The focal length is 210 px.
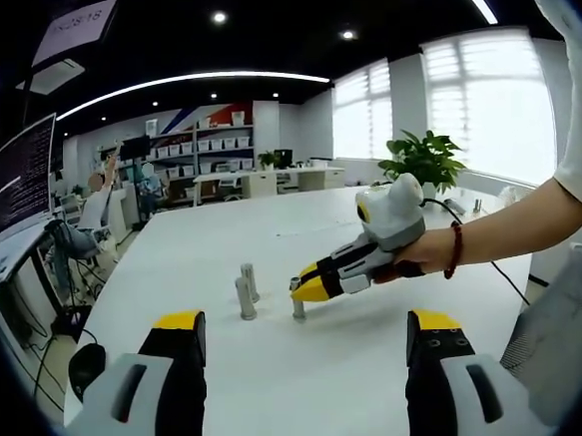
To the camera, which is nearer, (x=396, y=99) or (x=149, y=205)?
(x=396, y=99)

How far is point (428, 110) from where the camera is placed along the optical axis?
2.094 m

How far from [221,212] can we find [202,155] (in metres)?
4.418

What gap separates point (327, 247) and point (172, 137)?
5238mm

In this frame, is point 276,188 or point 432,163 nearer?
point 432,163

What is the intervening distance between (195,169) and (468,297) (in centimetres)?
522.4

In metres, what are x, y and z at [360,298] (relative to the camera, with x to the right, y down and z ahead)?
(0.113, 0.132, 0.315)

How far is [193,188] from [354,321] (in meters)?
5.081

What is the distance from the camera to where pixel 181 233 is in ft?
2.102

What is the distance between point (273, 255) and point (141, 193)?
3.939 meters

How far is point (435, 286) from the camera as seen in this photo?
309 mm

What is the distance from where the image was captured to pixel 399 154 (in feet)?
2.785

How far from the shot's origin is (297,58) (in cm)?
334.9

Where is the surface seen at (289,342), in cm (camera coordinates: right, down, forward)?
(-0.4, 16.1, 23.9)

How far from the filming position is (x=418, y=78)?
2.074 metres

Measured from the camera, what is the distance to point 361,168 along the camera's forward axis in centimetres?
365.2

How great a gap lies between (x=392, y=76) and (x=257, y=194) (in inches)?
112.76

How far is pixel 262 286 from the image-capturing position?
0.365 meters

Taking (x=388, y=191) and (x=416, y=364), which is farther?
(x=388, y=191)

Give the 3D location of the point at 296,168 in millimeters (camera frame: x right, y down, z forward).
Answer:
(102, -882, 3671)

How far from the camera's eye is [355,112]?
11.739ft

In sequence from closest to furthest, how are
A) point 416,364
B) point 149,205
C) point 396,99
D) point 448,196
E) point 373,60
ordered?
1. point 416,364
2. point 448,196
3. point 396,99
4. point 373,60
5. point 149,205

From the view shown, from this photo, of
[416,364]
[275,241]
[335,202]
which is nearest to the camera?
[416,364]
